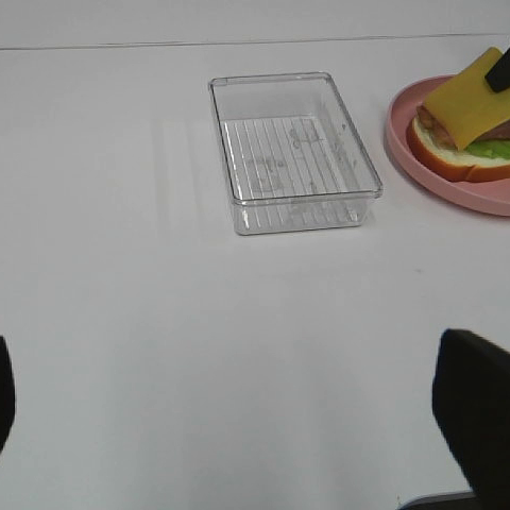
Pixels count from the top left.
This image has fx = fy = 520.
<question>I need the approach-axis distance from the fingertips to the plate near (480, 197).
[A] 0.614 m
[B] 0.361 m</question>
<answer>B</answer>
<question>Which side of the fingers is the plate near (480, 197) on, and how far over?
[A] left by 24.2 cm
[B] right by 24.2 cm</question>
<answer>B</answer>
